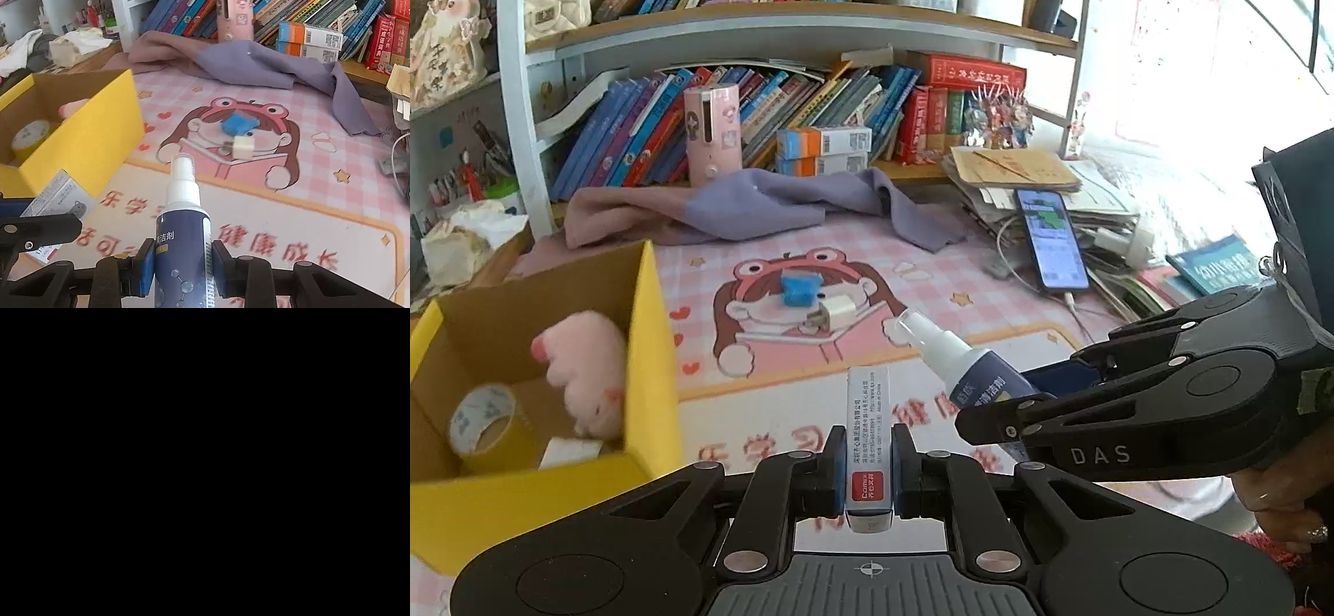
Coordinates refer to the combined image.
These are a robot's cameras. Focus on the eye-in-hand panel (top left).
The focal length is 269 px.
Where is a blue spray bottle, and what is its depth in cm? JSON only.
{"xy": [184, 252], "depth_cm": 12.8}
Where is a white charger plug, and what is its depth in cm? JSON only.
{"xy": [243, 147], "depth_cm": 35.7}
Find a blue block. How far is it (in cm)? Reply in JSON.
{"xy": [238, 124], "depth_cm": 40.7}
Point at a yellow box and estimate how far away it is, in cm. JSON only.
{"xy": [105, 130], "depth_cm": 33.7}
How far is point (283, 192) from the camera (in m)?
0.326
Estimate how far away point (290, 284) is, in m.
0.084
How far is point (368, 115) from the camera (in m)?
0.411
